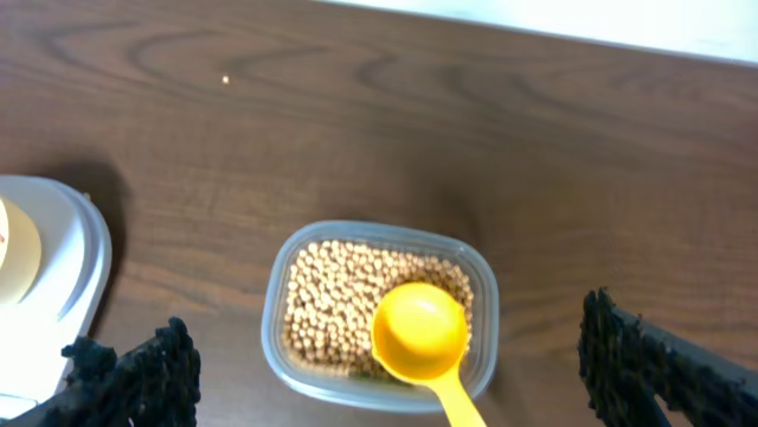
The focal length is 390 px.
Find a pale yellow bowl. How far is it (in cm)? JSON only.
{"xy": [19, 235], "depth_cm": 26.0}
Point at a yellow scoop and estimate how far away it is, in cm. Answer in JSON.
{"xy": [419, 331], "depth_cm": 26.8}
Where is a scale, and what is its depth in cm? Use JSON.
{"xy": [43, 322], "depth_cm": 28.0}
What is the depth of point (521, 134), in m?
0.397
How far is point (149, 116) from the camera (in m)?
0.377
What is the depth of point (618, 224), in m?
0.374
